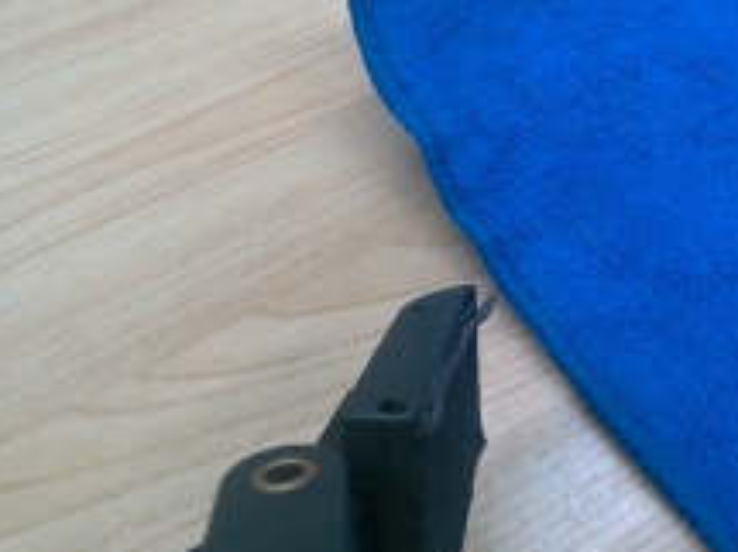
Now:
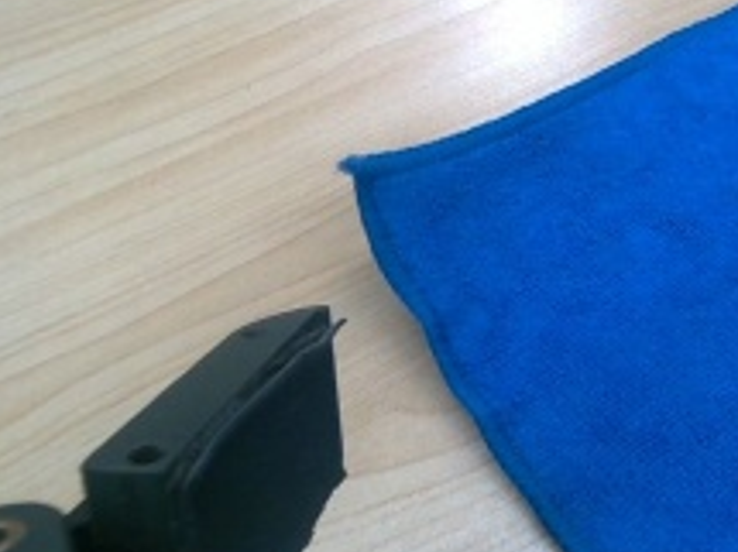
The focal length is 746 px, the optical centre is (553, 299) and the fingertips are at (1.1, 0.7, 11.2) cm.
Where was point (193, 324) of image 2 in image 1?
[172, 155]
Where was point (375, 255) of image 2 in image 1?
[368, 69]
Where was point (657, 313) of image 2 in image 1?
[676, 151]
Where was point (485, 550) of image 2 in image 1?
[487, 383]
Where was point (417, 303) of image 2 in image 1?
[414, 123]
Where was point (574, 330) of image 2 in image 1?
[587, 166]
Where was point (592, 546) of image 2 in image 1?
[604, 378]
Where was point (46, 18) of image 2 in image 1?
out of view
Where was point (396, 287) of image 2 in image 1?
[391, 105]
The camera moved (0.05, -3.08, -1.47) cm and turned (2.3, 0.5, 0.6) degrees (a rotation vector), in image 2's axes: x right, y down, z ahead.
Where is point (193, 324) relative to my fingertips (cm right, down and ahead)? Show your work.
Same point in image 1: (172, 155)
Lens distortion: small
With the camera's turn undone = (172, 155) rotated by (-2.3, -0.5, -0.6) degrees = (165, 189)
Disparity in y = 189 − 324 = -135 px
Pixels from centre = 189 − 299 = -110 px
Depth = (focal length × move down − pixels from centre × move ahead) ÷ disparity = (746 × (-3.08) − (-110) × (-1.47)) ÷ (-135) = (-2297.68 − 161.7) ÷ (-135) = -2459.38 ÷ (-135) = 18.2 cm
Right of the camera = (x − centre x) × depth ÷ focal length = (193 − 553) × 18.2 ÷ 746 = -8.8 cm
Down from the camera = (y − centre y) × depth ÷ focal length = (324 − 299) × 18.2 ÷ 746 = 0.6 cm
Offset = (right, down, depth) − fingertips = (-8.8, 0.6, 18.2) − (1.1, 0.7, 11.2) = (-9.9, -0.1, 7.0) cm
Between the fingers? no
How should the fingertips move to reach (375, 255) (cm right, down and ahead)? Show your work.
Same point in image 1: (368, 69)
Lens distortion: small
With the camera's turn undone = (368, 69) rotated by (-2.3, -0.5, -0.6) degrees = (361, 103)
Disparity in y = 103 − 255 = -152 px
Pixels from centre = 103 − 299 = -196 px
Depth = (focal length × move down − pixels from centre × move ahead) ÷ disparity = (746 × (-3.08) − (-196) × (-1.47)) ÷ (-152) = (-2297.68 − 288.12) ÷ (-152) = -2585.8 ÷ (-152) = 17.0 cm
Right of the camera = (x − centre x) × depth ÷ focal length = (375 − 553) × 17.0 ÷ 746 = -4.1 cm
Down from the camera = (y − centre y) × depth ÷ focal length = (255 − 299) × 17.0 ÷ 746 = -1.0 cm
Offset = (right, down, depth) − fingertips = (-4.1, -1.0, 17.0) − (1.1, 0.7, 11.2) = (-5.2, -1.7, 5.8) cm
Between the fingers? no
